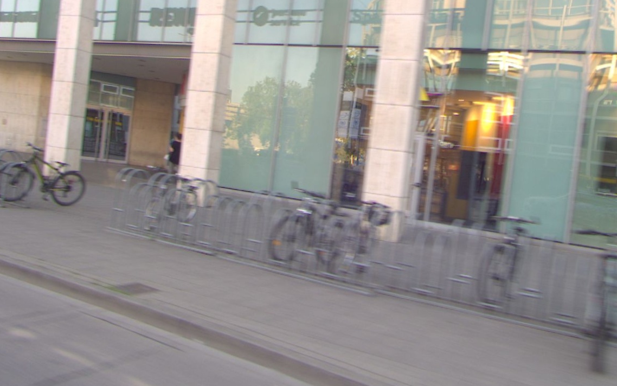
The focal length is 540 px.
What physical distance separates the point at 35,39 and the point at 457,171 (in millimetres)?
16960

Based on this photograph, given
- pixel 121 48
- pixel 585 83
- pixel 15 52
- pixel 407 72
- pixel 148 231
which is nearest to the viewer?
pixel 148 231

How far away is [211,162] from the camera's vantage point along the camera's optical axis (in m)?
13.6

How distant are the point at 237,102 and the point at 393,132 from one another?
748 centimetres

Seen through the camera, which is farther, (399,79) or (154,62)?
(154,62)

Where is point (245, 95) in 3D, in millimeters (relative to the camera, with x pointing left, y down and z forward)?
(1917, -2944, 16939)

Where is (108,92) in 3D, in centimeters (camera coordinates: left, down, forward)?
(959, -471, 2697)

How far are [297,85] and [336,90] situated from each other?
1.32 meters

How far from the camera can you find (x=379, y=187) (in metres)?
11.1

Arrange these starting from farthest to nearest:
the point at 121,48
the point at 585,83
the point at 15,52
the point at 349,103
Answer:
1. the point at 349,103
2. the point at 15,52
3. the point at 121,48
4. the point at 585,83

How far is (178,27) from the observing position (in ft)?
60.1

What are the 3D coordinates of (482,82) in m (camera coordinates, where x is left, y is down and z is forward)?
(-5.36, -3.28, 15.93)

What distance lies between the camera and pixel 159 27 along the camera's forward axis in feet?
61.5

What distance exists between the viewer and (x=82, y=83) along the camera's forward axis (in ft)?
52.8

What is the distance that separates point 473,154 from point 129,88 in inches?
712

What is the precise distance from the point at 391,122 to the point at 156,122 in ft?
62.0

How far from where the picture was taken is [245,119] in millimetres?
16959

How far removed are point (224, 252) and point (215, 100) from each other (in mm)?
6372

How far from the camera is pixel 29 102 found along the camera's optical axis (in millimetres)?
26745

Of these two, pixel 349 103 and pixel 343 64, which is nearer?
pixel 343 64

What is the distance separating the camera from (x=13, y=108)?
27.2 m

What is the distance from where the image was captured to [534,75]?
1256 centimetres

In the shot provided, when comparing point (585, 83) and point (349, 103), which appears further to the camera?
point (349, 103)
